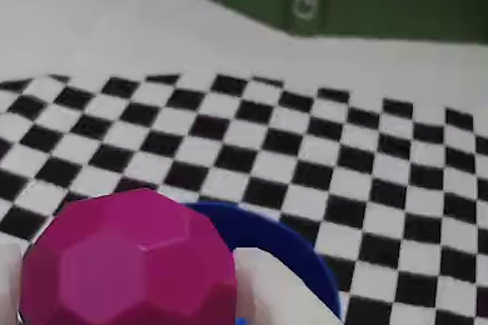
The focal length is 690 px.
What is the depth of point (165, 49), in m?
0.429
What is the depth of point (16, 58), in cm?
41.7
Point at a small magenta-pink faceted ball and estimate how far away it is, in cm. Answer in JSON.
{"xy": [130, 283], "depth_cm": 10.3}
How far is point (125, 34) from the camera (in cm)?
44.2
